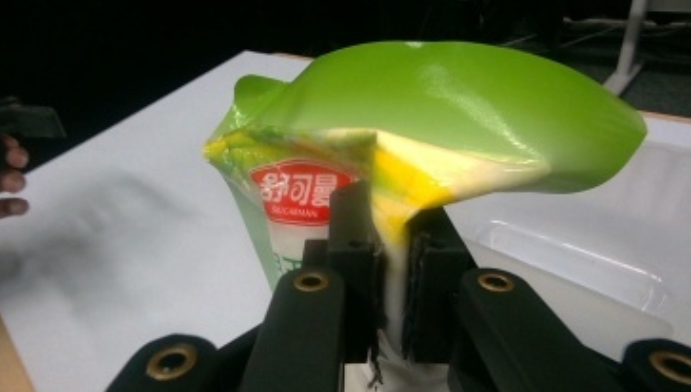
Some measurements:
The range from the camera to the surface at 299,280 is 7 centimetres.
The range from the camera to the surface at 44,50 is 94 centimetres.
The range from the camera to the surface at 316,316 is 6 centimetres.
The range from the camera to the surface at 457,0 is 167 centimetres.
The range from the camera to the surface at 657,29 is 179 centimetres.
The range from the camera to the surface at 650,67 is 161 centimetres.
